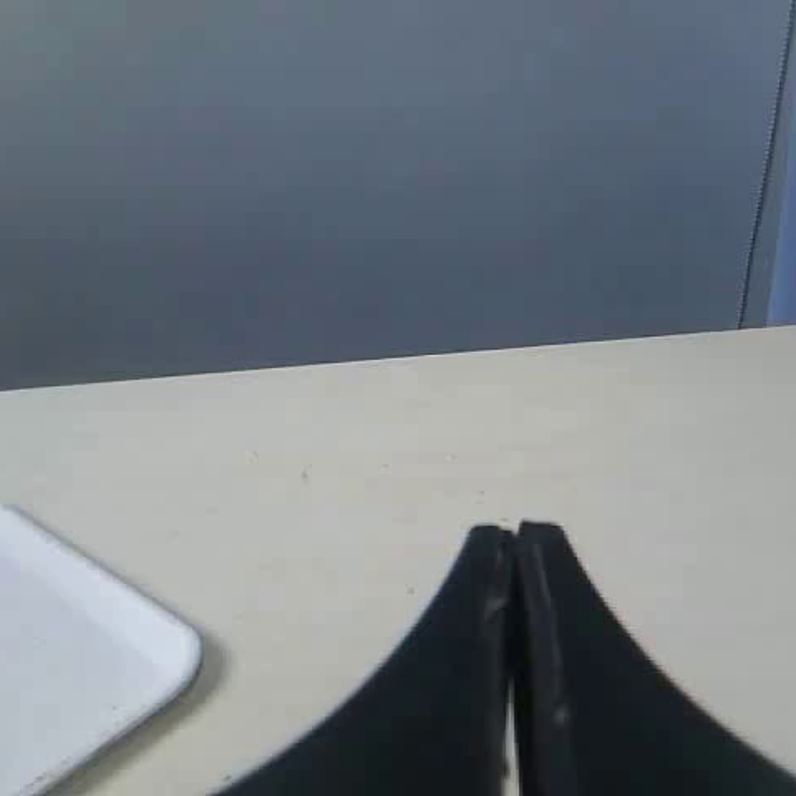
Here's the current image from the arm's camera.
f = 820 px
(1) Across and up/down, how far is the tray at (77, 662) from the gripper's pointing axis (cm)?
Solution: left: 20.8, then down: 19.7
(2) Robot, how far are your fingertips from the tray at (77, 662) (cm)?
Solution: 36.1
